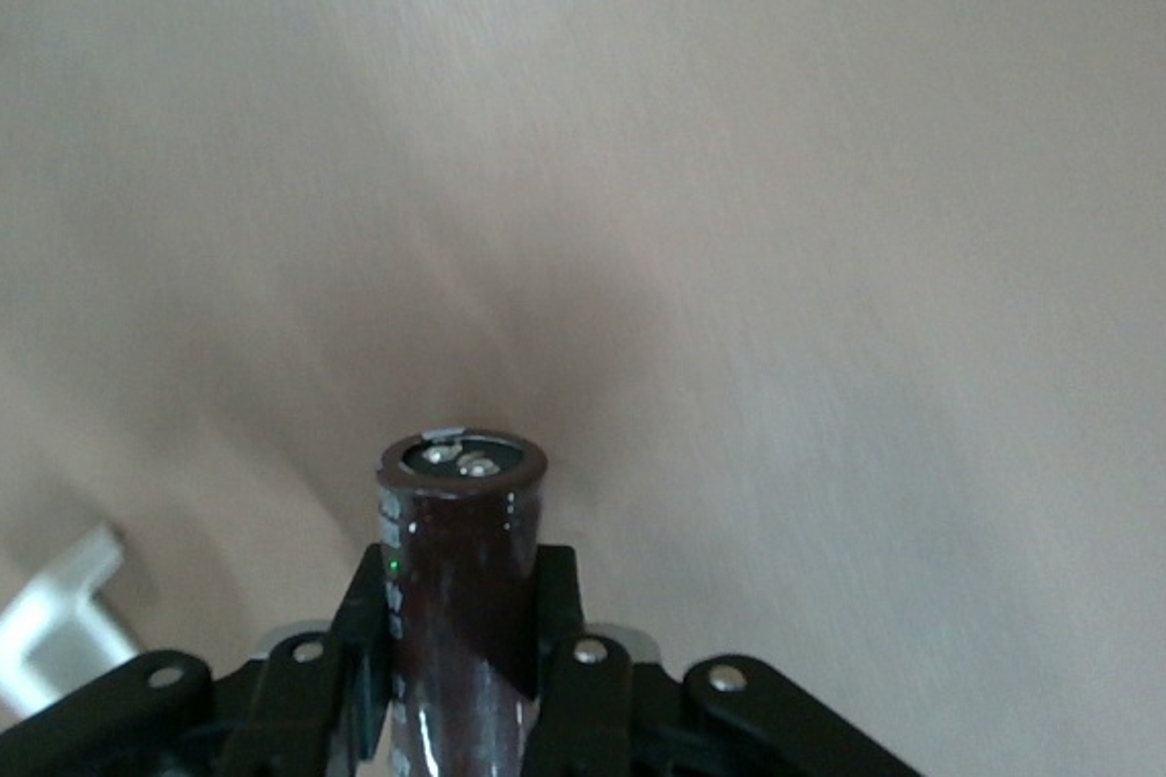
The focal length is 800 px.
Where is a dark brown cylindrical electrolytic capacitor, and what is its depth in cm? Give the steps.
Position in the image: (459, 610)
Endpoints: (387, 614), (534, 614)
Size in the image = 534 − 387 = 147 px
Physical size ≈ 2.5 cm
Distance from the camera = focal length × physical size / size in the image = 800 × 2.5 / 147 = 13.6 cm
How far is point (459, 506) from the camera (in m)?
0.125
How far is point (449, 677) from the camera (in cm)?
13.2
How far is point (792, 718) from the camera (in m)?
0.101
